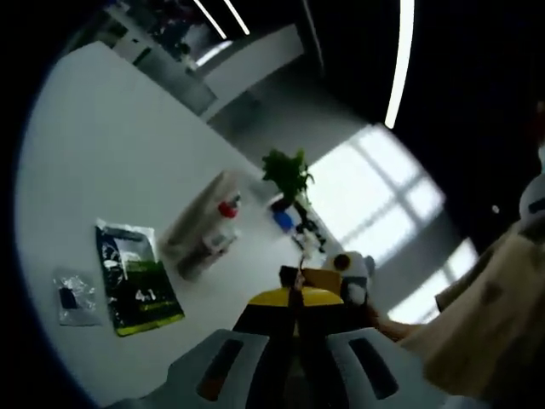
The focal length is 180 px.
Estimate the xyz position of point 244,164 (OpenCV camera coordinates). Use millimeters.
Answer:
(-336, -332, 1283)

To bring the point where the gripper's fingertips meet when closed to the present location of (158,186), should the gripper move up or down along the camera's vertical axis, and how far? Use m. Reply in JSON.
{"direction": "up", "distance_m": 0.103}

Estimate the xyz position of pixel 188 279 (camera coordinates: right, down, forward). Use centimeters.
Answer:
(-17.4, 12.0, 25.8)

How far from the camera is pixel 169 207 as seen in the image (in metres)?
0.325

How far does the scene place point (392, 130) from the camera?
89.62 inches

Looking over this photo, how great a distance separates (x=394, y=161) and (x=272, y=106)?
7.221 ft

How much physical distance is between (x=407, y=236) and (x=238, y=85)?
3220 millimetres

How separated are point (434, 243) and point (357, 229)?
1.197 metres

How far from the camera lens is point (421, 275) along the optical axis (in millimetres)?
1861

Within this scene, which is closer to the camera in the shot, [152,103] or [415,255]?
[152,103]

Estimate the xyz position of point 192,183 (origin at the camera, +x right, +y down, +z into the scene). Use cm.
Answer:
(-28.7, -7.7, 47.0)

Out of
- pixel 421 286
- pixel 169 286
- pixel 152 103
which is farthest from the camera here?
pixel 421 286

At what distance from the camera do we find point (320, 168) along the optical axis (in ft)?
8.182

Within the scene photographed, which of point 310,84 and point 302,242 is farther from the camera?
point 310,84

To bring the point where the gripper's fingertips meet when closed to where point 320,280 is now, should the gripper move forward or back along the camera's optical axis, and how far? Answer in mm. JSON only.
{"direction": "forward", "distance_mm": 21}

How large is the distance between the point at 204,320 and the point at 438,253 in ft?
9.065

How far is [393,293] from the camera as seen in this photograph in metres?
1.949

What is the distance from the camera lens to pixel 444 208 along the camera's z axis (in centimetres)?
189.6

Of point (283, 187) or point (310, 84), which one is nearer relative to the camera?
point (283, 187)

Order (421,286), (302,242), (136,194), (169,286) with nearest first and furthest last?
1. (169,286)
2. (136,194)
3. (302,242)
4. (421,286)

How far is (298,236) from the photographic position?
1.178 m

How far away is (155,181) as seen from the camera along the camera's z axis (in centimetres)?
32.1

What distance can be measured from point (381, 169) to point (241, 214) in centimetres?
223.4

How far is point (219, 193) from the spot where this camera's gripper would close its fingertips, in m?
0.161

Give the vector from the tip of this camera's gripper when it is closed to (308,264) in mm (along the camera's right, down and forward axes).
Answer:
(108, 260, 868)

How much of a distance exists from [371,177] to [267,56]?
7.656ft

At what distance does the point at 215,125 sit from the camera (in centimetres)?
299.3
